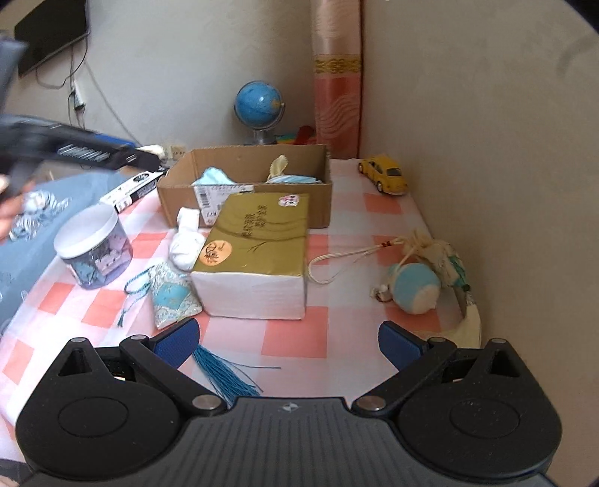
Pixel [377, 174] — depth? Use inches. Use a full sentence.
Relative to the camera, pixel [377, 174] sits at a depth of 17 inches.

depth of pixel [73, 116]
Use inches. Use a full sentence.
From where the picture was taken, pixel [73, 116] is about 45 inches away.

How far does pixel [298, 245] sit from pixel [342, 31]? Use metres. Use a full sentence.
Pixel [342, 31] and pixel [298, 245] are 0.79 metres apart.

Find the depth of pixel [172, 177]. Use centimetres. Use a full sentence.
The distance between the lens and pixel [172, 177] is 36 centimetres.

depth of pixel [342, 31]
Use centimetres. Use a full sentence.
The distance from the camera to pixel [342, 31] is 62 centimetres.

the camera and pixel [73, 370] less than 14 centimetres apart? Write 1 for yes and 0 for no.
1

